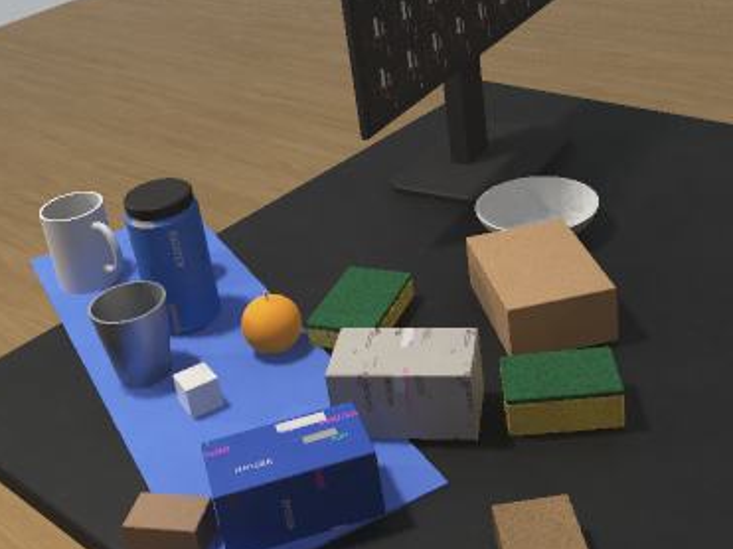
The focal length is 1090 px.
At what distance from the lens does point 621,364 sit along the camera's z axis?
3.338 ft

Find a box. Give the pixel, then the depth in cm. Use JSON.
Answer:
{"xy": [170, 526], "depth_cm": 85.9}

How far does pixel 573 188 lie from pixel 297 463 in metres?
0.562

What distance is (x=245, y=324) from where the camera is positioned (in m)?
1.077

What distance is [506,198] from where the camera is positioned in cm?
128.3

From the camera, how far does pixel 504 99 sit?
1.597 metres

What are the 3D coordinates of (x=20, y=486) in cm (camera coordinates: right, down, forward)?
(-31.1, 19.0, 98.7)

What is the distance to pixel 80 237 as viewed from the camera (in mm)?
1220

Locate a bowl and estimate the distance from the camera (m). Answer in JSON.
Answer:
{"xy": [536, 204], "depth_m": 1.283}

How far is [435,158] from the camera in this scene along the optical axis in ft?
4.685

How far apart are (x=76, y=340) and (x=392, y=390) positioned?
40.9cm

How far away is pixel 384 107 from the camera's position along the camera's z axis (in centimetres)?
118.4

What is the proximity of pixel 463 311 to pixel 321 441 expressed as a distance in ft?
0.996

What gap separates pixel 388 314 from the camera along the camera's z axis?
3.596 feet

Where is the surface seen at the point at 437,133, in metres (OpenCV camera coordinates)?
(0.100, -0.200, 1.524)

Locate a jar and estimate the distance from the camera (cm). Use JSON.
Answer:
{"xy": [172, 251], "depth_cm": 109.6}
